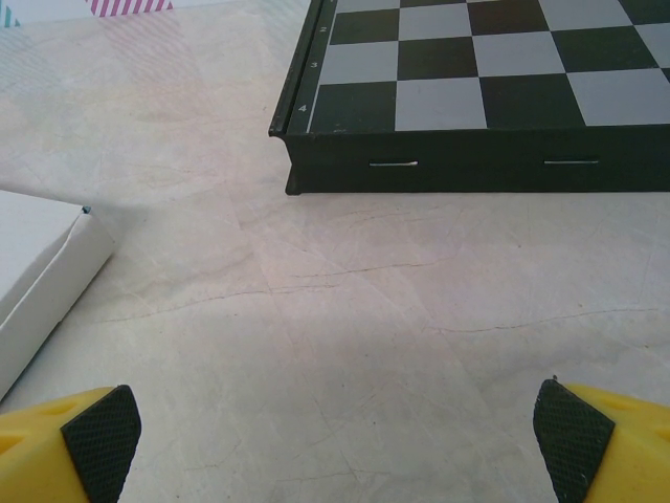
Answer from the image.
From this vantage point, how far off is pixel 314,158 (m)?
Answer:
0.201 m
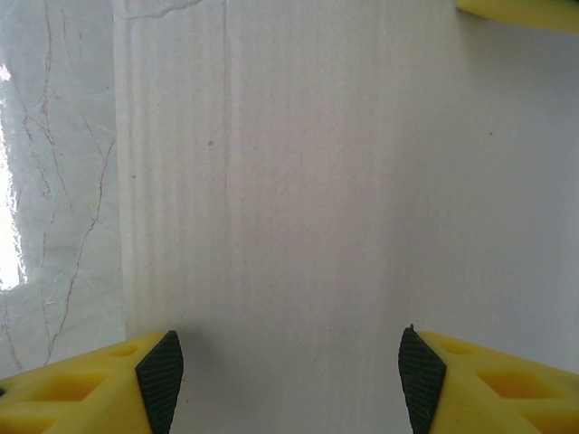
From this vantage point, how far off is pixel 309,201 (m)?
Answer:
0.131 m
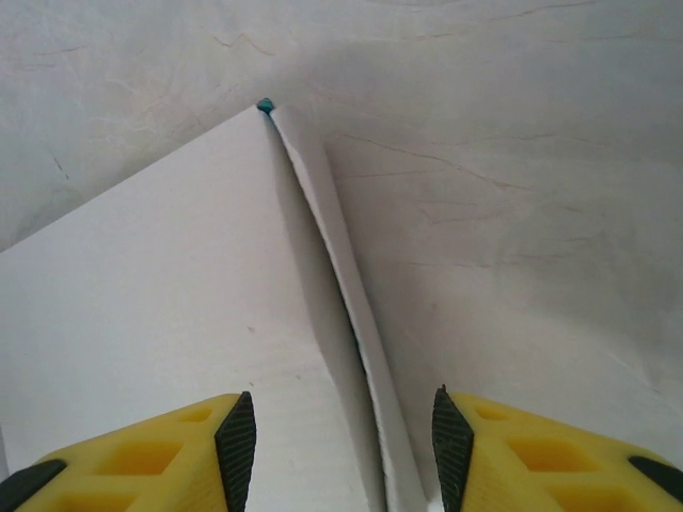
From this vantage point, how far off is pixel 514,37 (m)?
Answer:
0.117 m
